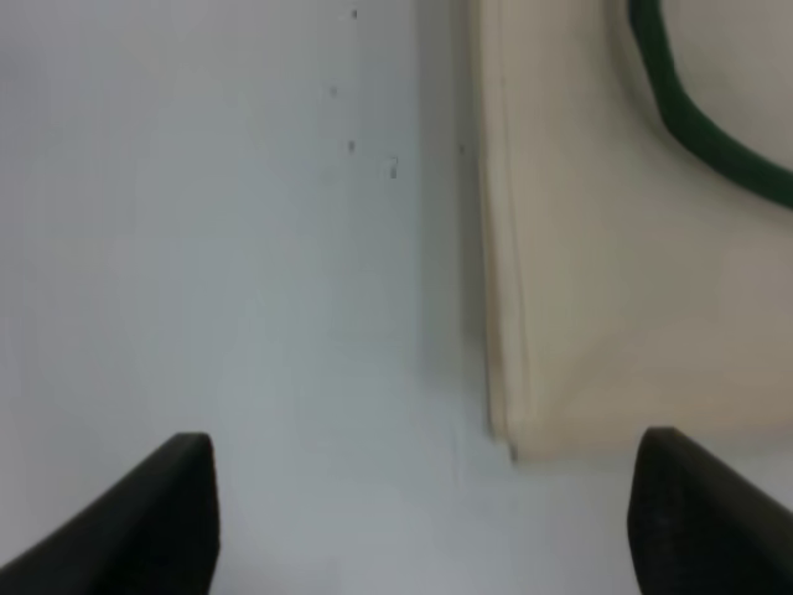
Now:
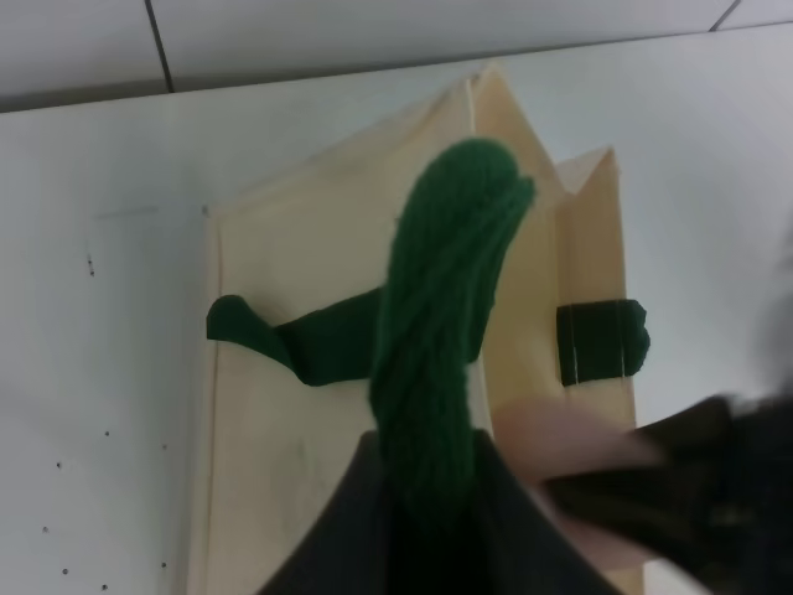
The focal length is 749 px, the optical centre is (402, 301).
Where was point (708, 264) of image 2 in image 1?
out of view
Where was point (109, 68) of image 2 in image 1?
out of view
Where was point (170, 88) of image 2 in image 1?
out of view
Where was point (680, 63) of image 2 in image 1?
out of view
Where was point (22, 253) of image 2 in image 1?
out of view
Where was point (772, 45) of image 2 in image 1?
out of view
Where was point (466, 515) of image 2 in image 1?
on the gripper
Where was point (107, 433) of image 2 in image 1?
out of view
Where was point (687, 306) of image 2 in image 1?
out of view
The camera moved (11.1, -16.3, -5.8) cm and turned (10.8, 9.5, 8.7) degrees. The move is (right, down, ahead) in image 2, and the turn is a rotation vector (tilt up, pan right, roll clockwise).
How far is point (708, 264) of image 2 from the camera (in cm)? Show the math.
Same point in image 1: out of view, so can't triangulate
Estimated depth ~ 53.7 cm
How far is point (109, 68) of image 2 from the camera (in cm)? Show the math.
Same point in image 1: out of view, so can't triangulate
Estimated depth ~ 48.7 cm
